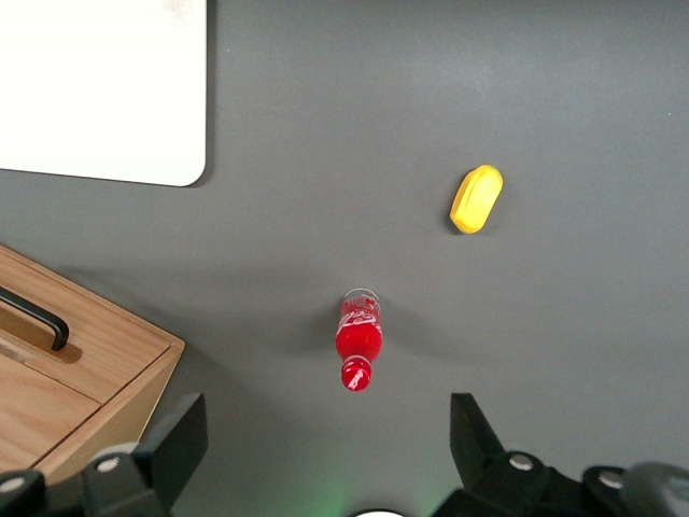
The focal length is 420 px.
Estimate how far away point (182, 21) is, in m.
0.482
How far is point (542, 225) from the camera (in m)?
0.525
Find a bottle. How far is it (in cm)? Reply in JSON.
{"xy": [360, 334], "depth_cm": 43.5}
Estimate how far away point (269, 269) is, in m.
0.555
